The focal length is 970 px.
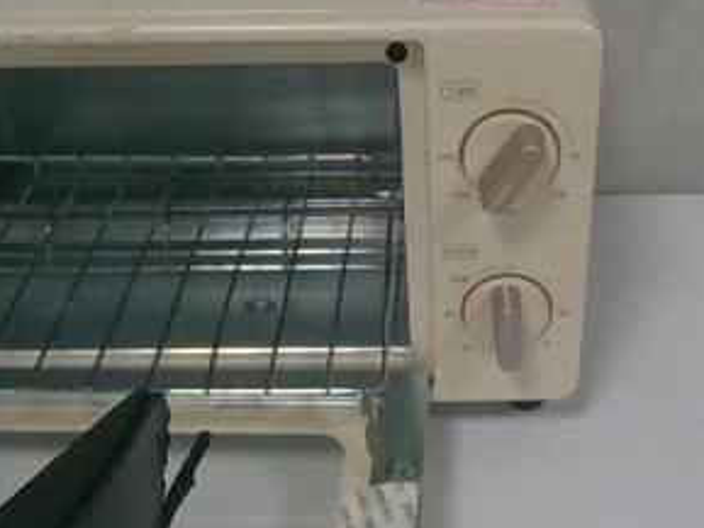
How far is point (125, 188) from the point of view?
54.7 cm

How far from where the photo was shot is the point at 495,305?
392 millimetres

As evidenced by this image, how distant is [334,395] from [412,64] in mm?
151

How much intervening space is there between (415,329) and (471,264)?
4.4 centimetres

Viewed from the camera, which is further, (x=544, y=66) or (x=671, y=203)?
(x=671, y=203)

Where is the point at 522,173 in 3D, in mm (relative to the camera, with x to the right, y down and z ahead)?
(61, -32, 340)

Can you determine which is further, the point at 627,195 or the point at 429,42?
the point at 627,195

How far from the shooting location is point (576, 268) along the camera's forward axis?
38.4cm

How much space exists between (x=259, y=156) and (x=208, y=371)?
16.3 cm

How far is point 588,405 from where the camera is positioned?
0.467m

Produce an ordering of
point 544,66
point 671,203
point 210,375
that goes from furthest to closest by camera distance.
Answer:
point 671,203, point 210,375, point 544,66

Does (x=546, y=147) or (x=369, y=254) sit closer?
(x=546, y=147)

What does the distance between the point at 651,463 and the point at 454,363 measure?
0.105 meters

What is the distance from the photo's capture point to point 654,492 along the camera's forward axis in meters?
0.423

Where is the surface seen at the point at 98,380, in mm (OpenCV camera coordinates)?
(-109, 50, 438)

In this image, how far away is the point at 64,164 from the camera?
1.861 ft

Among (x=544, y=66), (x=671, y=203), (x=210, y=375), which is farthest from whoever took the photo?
(x=671, y=203)

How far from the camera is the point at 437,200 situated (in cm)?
36.8

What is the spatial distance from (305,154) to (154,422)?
46.5cm

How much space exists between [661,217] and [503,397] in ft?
0.744

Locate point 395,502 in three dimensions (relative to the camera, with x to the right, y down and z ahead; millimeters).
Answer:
(17, 90, 376)

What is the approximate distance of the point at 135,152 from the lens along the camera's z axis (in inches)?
22.27

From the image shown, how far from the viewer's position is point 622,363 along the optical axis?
489mm
